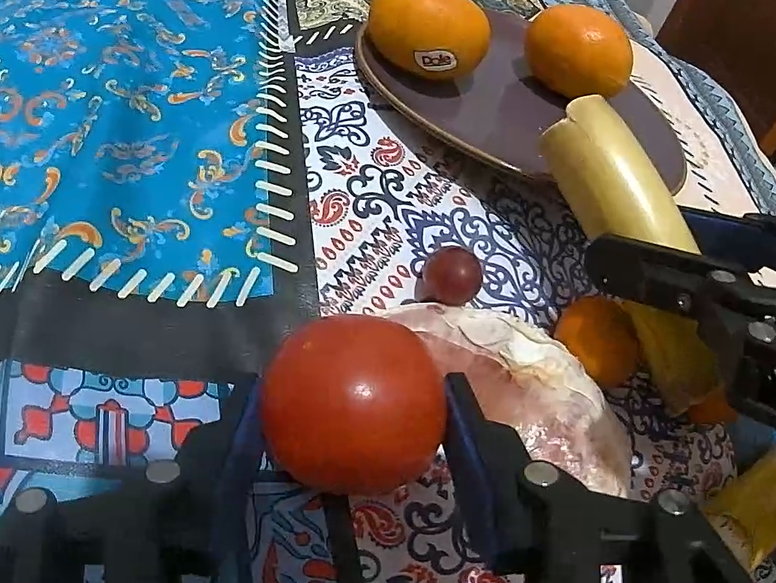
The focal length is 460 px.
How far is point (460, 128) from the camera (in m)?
0.202
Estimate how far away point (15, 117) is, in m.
0.146
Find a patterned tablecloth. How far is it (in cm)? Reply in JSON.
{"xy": [54, 122], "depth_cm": 15.3}
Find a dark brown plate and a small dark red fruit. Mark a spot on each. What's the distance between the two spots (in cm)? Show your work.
Dark brown plate: pixel (474, 114), depth ≈ 21.6 cm
Small dark red fruit: pixel (453, 272), depth ≈ 14.4 cm
Offset across the image ≈ 8.2 cm
Depth offset = 21.6 − 14.4 = 7.2 cm
Distance = √(offset across the image² + depth offset²) = √(8.2² + 7.2²) = 10.9 cm
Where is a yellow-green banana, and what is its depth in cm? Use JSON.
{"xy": [617, 174], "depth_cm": 13.0}
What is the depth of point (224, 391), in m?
0.127
